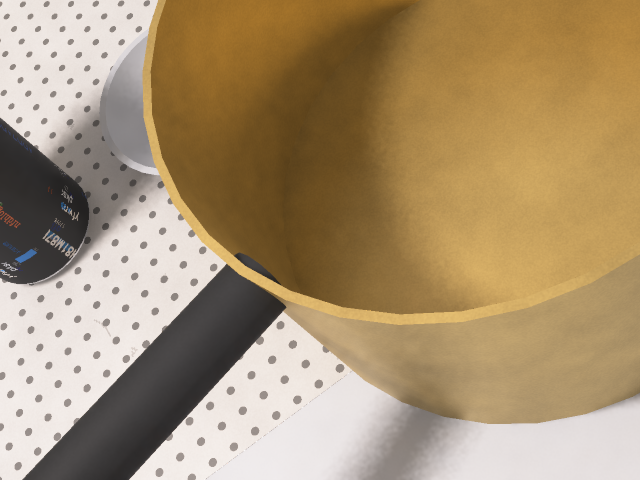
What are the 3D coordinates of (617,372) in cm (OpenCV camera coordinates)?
(9.5, 4.2, 37.4)

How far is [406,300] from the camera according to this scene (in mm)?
441

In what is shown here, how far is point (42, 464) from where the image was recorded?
0.321 metres

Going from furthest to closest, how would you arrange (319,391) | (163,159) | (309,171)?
(309,171)
(319,391)
(163,159)

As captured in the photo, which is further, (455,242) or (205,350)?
(455,242)

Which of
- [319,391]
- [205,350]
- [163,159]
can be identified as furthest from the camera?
[319,391]

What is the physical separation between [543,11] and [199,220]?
192 mm

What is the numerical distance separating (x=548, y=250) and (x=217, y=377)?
151 mm

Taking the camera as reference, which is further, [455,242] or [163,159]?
[455,242]

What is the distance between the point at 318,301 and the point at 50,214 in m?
0.190

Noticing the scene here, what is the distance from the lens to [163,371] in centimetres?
32.8

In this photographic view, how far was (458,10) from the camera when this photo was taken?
0.485 meters

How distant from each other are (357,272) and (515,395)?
97mm

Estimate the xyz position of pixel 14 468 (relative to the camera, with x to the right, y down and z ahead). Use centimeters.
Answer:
(-12.3, 9.2, 47.4)

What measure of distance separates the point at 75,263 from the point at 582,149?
0.715ft

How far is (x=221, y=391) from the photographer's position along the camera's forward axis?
0.456 m

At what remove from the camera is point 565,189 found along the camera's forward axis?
1.433ft

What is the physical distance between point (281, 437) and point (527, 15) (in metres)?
0.194

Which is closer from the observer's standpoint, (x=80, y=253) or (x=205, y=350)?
(x=205, y=350)

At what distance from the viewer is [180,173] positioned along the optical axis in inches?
14.81

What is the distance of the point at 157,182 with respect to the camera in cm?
50.7

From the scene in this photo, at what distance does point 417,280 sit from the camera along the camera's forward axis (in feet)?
1.452

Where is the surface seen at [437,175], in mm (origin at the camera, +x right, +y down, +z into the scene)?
(46, -25, 457)
